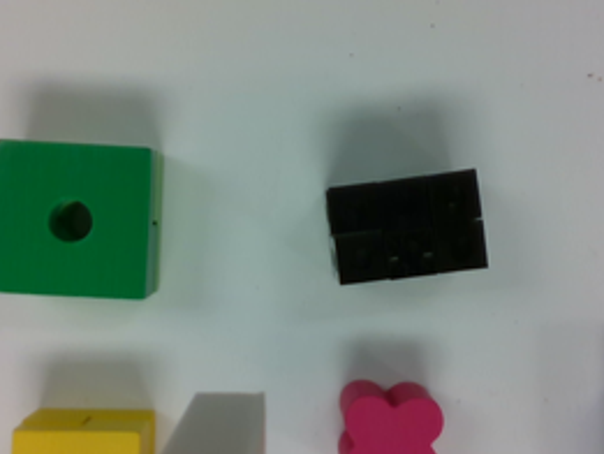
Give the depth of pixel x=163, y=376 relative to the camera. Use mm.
309 mm
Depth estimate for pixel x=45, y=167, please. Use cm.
27.7 cm
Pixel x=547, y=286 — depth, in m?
0.312 m
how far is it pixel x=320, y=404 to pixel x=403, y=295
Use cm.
6.0 cm
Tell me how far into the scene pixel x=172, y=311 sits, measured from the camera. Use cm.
30.9 cm
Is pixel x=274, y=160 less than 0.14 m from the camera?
no
